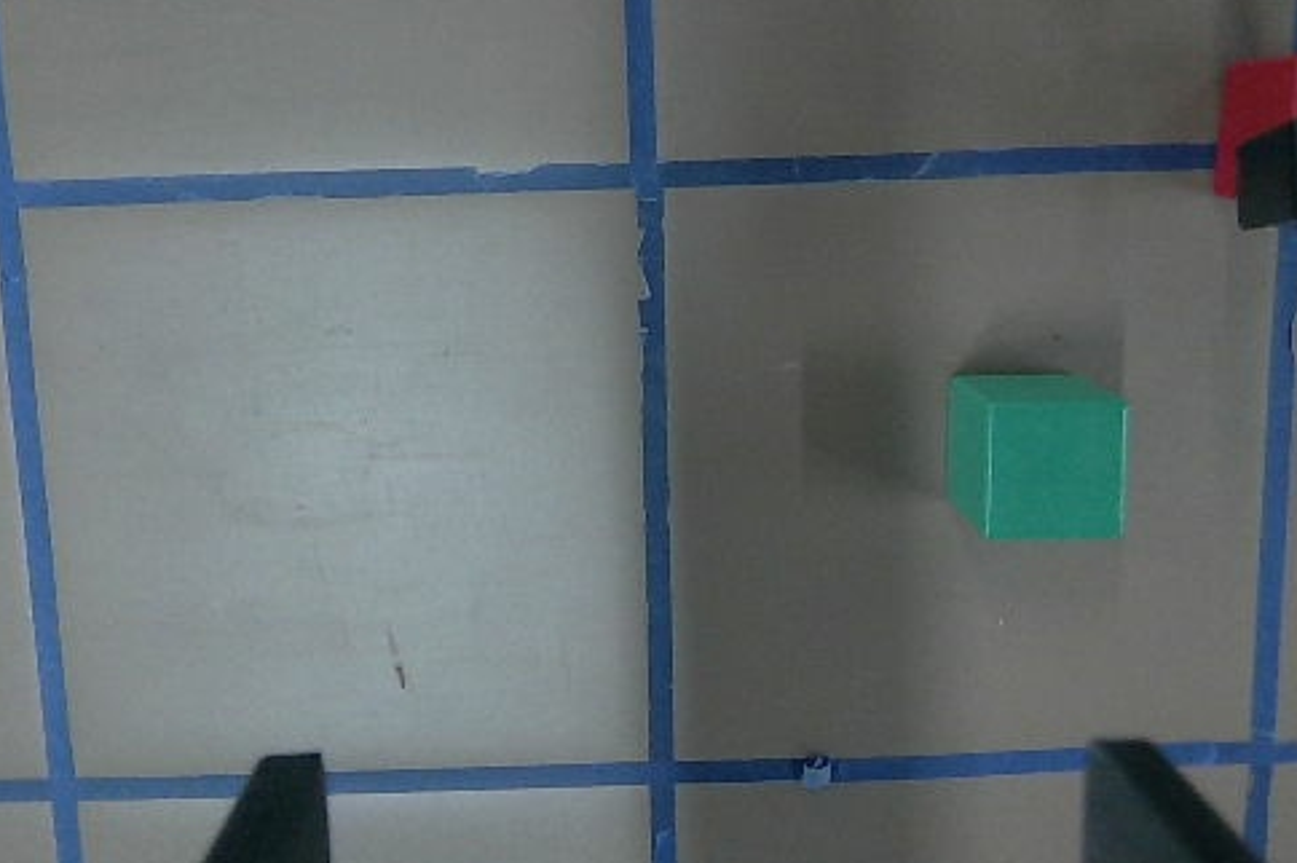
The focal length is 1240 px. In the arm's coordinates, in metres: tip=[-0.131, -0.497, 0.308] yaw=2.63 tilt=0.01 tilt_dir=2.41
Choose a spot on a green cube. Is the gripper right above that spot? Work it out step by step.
Green cube: pixel (1035, 438)
Going straight down, the gripper lands at: (632, 385)
Gap right in the picture ≈ 0.137 m
Gap up in the picture ≈ -0.013 m
Picture right, in the arm's axes = (cos(yaw), sin(yaw)) = (cos(2.63), sin(2.63)) = (-0.872, 0.490)
Picture up, in the arm's axes = (-sin(yaw), cos(yaw)) = (-0.490, -0.872)
Move = gap right × picture right + gap up × picture up = 0.137 × (-0.872, 0.490) + (-0.013) × (-0.490, -0.872) = (-0.113, 0.078) m
New position = tip + move = (-0.131, -0.497) + (-0.113, 0.078) = (-0.244, -0.419) m
Length of the move = √((-0.113)² + 0.078²) = 0.137 m
Lined up (within 0.02 m)? 0.137 ≥ 0.02, so no
